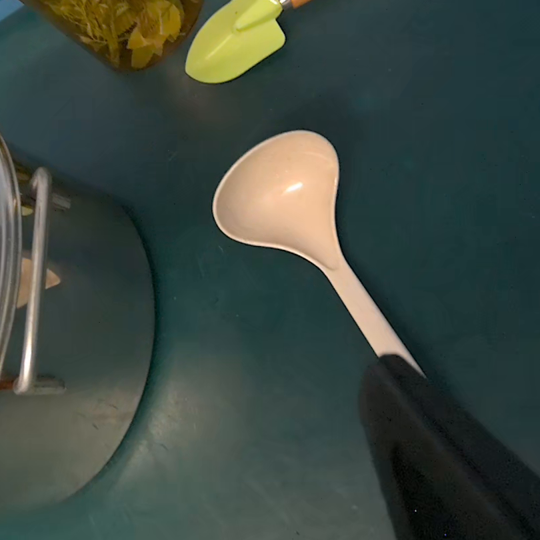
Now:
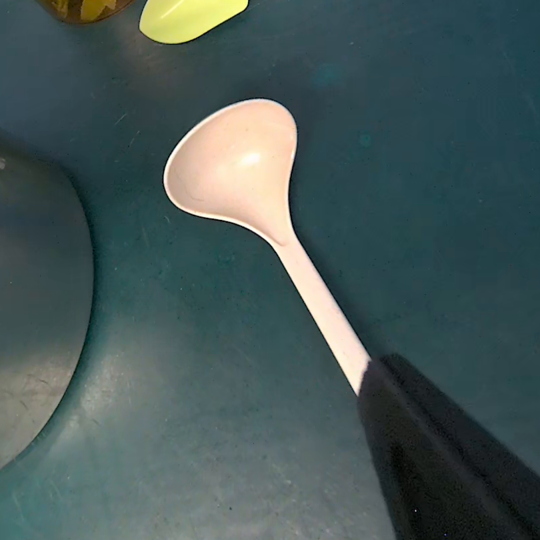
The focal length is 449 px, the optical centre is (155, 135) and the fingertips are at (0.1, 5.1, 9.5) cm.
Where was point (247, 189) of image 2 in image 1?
[293, 216]
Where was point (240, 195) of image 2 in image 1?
[287, 223]
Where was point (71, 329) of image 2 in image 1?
[136, 355]
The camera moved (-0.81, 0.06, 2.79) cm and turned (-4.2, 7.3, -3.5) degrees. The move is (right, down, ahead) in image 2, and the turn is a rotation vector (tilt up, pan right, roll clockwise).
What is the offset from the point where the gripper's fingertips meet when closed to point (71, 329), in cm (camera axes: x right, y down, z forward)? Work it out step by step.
In image 1: (136, 355)
Lens distortion: small, but non-square pixels can throw off triangulation
Depth ≈ 30.5 cm
Right of the camera ≈ -5.8 cm
Down from the camera ≈ 12.3 cm
From the fingertips = (right, down, depth) - fingertips = (-5.8, 12.3, 30.5) - (0.1, 5.1, 9.5) = (-5.9, 7.2, 21.0) cm
Between the fingers? no
